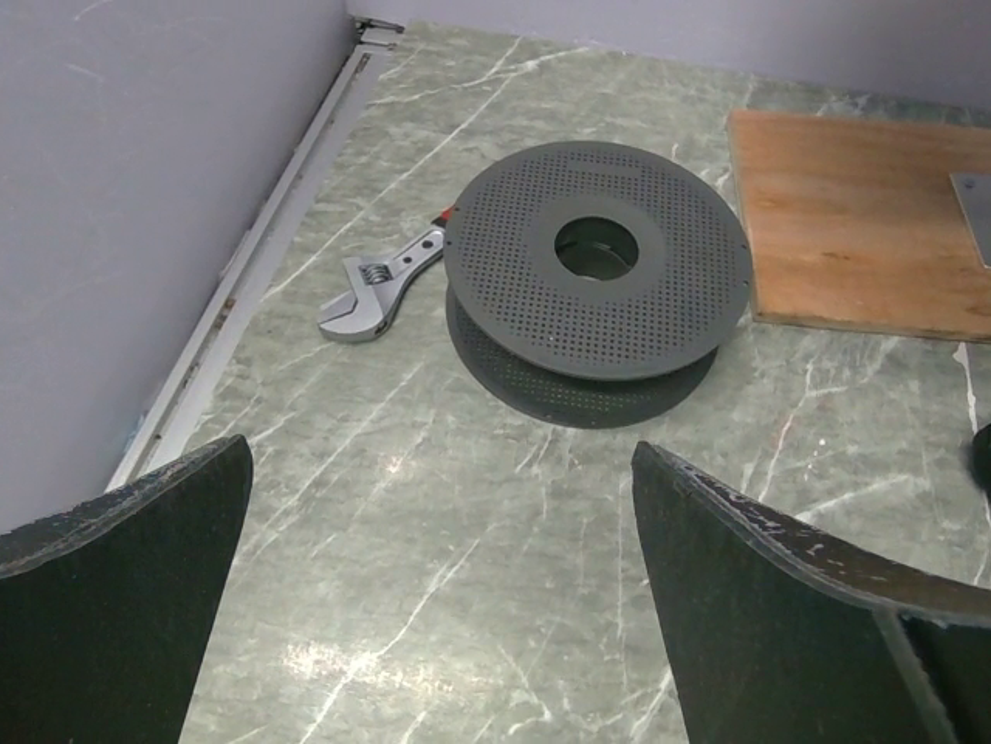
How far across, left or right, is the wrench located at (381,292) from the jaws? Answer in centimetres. 5.7 centimetres to the left.
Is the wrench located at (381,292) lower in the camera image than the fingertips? No.
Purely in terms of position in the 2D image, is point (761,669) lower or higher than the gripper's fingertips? Lower.
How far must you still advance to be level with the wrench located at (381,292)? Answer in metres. 0.270 metres.
